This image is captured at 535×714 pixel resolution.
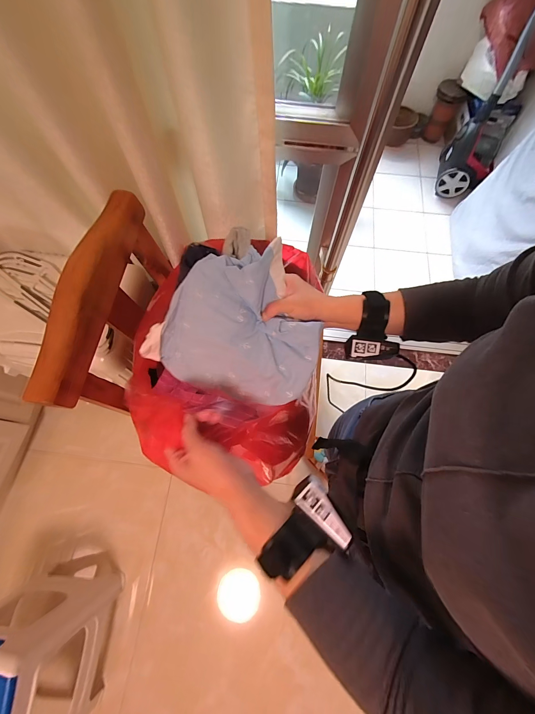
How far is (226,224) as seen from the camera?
63.7 centimetres

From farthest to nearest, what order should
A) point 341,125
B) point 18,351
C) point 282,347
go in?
1. point 18,351
2. point 341,125
3. point 282,347

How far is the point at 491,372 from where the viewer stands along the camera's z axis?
0.675 ft

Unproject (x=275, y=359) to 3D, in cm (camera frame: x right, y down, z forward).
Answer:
(1.2, 0.4, 42.8)

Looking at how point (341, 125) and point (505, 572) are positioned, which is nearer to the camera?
point (505, 572)

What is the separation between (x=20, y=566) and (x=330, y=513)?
150.8cm

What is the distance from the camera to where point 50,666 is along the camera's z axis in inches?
39.60

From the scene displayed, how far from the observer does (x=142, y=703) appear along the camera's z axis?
3.241 feet

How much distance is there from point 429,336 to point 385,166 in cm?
178.8

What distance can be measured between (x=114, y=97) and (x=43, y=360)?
1.274 ft

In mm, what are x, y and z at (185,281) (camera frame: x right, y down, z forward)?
(-115, -106, 412)

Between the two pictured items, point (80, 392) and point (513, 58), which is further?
point (513, 58)

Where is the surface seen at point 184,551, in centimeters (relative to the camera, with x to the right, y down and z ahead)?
(-33.7, 78.8, 119.3)

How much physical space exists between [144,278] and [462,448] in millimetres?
844

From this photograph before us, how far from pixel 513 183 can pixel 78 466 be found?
7.387ft

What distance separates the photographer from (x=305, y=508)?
0.30 metres

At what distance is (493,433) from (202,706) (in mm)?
1460

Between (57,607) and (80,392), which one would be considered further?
(57,607)

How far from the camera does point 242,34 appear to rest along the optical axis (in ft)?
1.28

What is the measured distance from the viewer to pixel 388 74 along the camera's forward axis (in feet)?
1.42

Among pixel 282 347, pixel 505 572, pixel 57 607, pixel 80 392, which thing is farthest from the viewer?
pixel 57 607

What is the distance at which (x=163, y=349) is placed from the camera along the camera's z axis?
19.02 inches

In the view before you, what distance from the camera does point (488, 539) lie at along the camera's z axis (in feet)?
0.56
